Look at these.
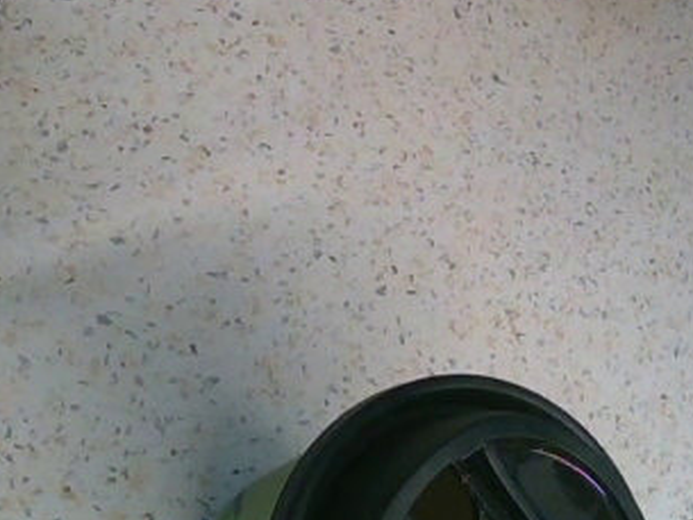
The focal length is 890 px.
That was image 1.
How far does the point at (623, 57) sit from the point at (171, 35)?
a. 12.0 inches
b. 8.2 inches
b
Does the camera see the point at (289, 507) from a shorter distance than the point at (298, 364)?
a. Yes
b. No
a
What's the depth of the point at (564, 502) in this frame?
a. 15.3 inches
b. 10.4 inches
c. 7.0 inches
c
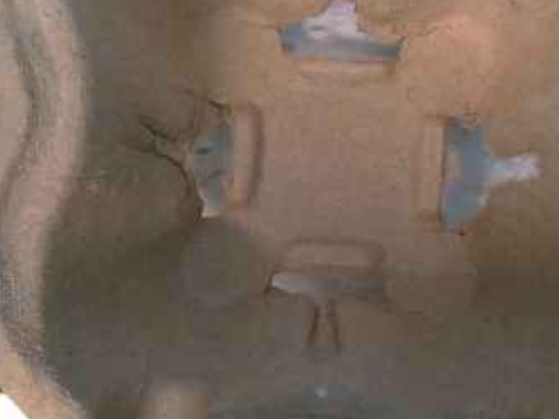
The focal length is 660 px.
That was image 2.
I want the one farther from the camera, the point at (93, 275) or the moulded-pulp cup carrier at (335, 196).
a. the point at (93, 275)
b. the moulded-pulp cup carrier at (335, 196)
b
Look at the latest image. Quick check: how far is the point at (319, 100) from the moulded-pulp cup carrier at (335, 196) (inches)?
0.7 inches
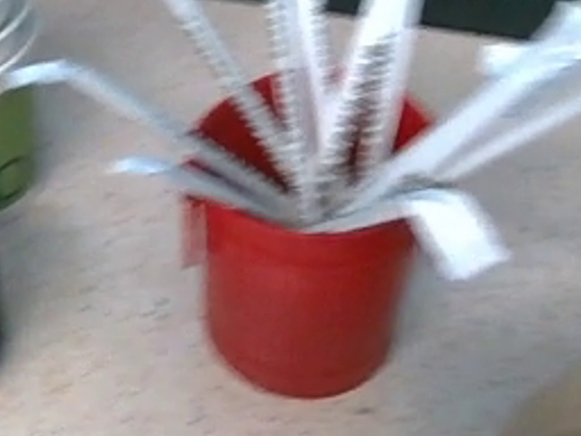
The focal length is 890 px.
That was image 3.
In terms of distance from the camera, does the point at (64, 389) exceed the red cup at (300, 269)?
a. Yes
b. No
a
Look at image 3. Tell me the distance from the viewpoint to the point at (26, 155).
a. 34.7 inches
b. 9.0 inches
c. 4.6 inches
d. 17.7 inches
d
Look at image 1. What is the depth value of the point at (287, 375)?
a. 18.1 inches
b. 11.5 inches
b
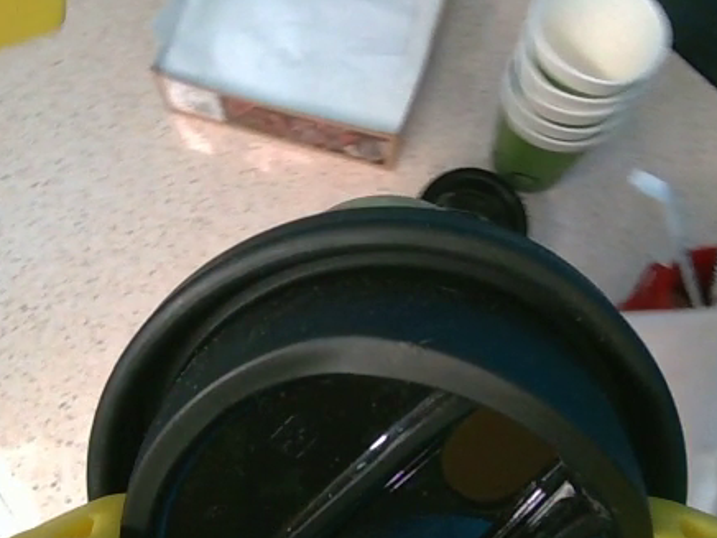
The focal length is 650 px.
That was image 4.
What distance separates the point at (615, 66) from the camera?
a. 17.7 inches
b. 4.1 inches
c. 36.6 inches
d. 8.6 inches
a
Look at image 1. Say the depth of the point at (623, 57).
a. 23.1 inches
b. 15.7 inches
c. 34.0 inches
b
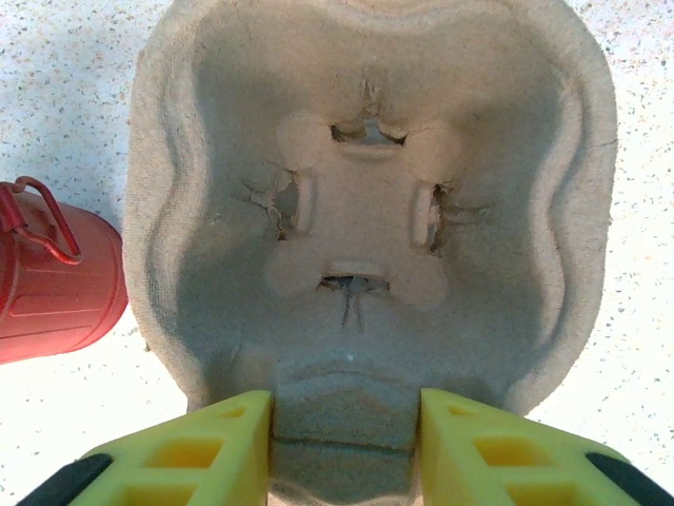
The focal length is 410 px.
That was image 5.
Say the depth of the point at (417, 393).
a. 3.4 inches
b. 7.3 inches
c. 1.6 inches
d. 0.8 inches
a
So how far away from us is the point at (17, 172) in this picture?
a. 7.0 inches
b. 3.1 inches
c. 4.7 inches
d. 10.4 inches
d
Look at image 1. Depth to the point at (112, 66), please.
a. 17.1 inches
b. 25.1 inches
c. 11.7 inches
c
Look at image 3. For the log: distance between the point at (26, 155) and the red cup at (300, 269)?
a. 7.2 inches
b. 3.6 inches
a
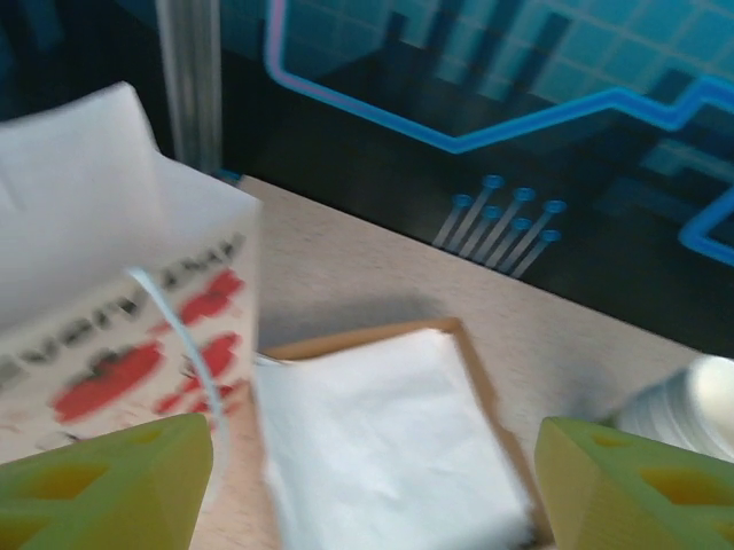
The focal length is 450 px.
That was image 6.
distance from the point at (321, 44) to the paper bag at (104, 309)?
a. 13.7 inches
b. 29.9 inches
a
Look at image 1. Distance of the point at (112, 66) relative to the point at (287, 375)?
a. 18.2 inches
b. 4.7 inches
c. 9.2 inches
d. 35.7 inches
b
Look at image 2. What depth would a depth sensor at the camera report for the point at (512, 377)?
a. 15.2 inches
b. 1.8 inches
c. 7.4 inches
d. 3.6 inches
d
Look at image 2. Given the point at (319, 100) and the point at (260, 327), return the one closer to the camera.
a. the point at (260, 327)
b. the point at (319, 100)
a
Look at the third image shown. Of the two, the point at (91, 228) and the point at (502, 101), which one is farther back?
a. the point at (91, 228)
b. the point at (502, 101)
a
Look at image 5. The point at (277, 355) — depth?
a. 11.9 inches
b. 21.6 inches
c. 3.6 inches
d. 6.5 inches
c
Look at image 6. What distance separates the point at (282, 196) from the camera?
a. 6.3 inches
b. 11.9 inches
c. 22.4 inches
c
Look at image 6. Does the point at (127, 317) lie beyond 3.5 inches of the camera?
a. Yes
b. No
a
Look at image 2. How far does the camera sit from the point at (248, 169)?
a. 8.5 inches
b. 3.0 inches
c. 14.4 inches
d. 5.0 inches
d
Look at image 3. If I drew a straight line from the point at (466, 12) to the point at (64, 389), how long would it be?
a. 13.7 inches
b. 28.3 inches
a
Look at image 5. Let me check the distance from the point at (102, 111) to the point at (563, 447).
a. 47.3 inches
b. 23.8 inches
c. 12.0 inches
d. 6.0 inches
c
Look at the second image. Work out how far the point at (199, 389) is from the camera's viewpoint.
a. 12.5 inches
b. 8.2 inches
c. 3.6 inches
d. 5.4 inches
c
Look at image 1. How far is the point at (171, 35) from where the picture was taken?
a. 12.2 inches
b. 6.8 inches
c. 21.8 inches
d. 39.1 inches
a
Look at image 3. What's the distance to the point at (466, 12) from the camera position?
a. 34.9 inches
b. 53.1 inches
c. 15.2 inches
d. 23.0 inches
d
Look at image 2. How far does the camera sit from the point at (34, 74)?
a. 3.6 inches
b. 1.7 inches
a
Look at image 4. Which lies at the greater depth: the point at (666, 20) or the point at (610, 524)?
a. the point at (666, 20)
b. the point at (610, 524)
a
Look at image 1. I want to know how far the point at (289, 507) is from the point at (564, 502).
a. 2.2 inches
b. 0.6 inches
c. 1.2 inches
a
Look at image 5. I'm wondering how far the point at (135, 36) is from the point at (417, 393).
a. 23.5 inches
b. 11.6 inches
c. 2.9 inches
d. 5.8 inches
b
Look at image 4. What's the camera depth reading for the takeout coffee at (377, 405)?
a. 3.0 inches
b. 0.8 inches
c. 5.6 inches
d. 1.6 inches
a
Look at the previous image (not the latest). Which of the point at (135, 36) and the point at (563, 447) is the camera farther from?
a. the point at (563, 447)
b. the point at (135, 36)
b
